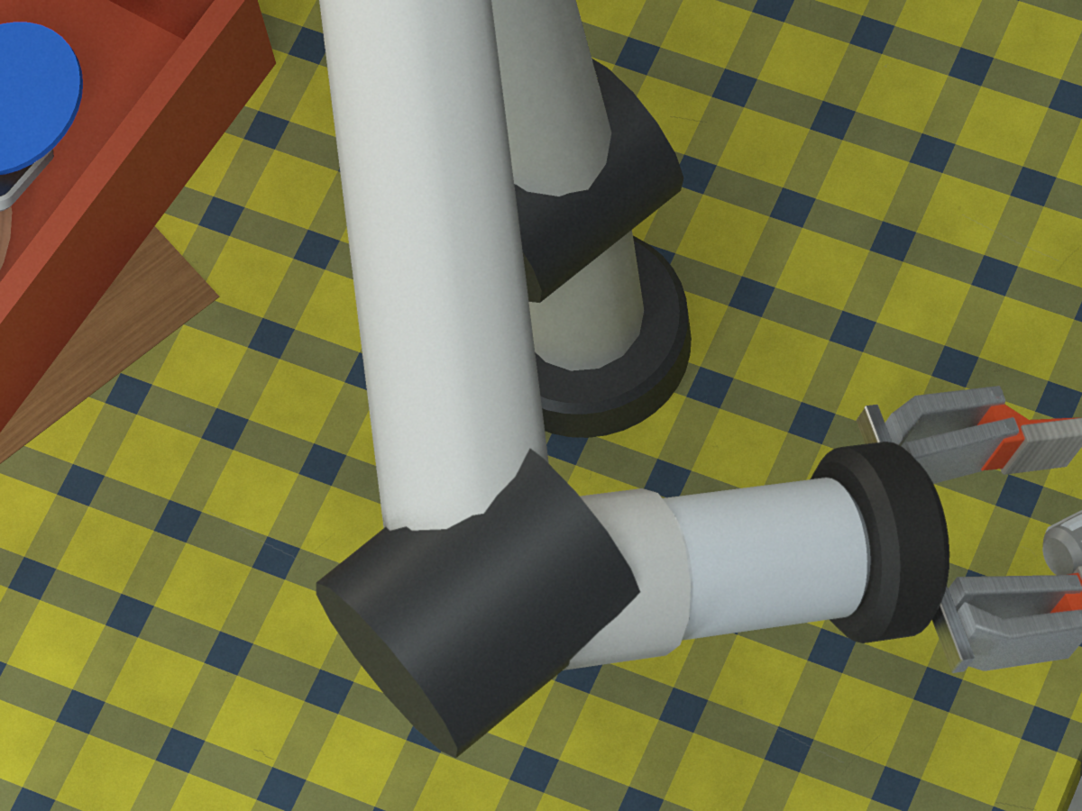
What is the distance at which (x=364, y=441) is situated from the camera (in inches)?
79.19

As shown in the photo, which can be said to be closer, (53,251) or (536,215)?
(536,215)

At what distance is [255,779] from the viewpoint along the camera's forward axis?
6.356 feet

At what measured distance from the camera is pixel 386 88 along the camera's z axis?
1424mm

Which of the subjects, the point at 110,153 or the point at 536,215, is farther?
the point at 110,153

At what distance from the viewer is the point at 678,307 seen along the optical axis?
78.30 inches

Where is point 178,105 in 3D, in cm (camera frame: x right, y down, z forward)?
(-18.3, -15.2, 203.4)

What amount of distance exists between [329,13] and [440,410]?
14.9 centimetres

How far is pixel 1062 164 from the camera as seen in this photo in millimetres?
2044

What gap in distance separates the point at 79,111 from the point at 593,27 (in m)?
0.273

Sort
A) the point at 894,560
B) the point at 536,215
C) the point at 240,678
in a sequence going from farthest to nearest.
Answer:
the point at 240,678, the point at 536,215, the point at 894,560

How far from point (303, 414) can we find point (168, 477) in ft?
0.246

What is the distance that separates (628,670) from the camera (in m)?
1.944

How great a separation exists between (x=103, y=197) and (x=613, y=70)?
0.279 m

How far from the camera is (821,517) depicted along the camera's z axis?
4.839ft

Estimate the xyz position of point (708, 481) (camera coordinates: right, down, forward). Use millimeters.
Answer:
(83, 38, 1985)

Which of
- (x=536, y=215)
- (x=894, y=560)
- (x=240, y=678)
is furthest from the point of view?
(x=240, y=678)

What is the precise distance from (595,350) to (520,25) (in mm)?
280

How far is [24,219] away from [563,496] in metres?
0.732

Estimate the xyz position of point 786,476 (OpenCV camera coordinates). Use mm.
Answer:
(121, 35, 1982)

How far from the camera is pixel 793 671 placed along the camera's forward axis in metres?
1.936

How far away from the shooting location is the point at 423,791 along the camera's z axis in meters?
1.927
